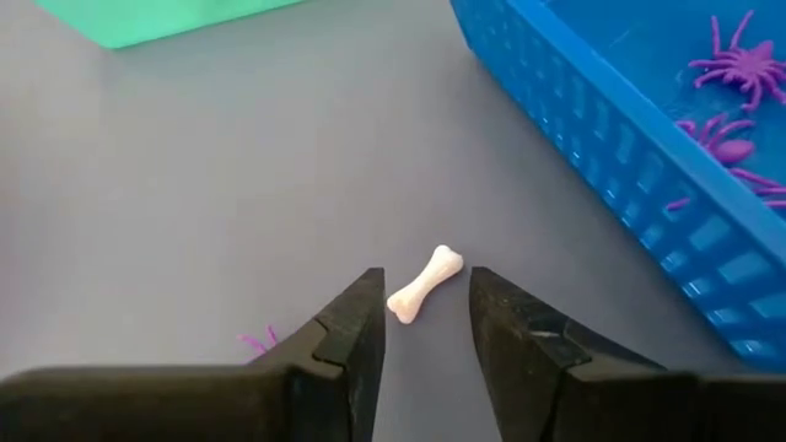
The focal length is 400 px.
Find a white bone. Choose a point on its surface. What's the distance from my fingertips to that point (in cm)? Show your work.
Where the fingertips would meet: pixel (433, 287), depth ~ 10.9 cm
White bone: pixel (446, 263), depth ~ 11.8 cm
Forward = object depth - fingertip depth = 11.8 - 10.9 = 0.9 cm
Right of the fingertips ~ 0.5 cm
Down from the fingertips ~ -0.6 cm
Distance = sqrt(forward**2 + right**2 + down**2) = sqrt(0.9**2 + 0.5**2 + (-0.6)**2) = 1.2 cm
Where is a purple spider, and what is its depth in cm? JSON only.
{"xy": [746, 66], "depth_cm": 11.3}
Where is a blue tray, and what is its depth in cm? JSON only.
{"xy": [587, 60], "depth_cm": 7.4}
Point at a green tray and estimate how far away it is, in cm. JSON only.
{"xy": [120, 23], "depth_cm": 18.7}
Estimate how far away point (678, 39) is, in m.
0.12
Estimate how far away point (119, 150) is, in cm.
18.0
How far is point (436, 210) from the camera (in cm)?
12.7
